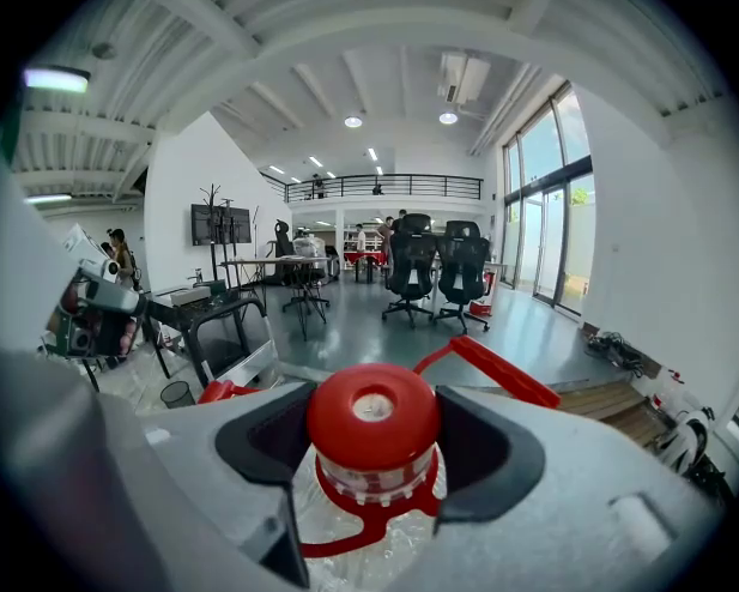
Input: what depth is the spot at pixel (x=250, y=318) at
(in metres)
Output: 2.13 meters.
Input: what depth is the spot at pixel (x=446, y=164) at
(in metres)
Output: 5.39 meters.
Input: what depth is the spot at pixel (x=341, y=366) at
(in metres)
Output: 1.29 meters.
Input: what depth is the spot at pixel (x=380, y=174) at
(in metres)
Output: 6.01 meters.
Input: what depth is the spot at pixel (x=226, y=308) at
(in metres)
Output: 0.83 meters.
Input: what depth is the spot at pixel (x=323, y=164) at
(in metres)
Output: 6.37 meters.
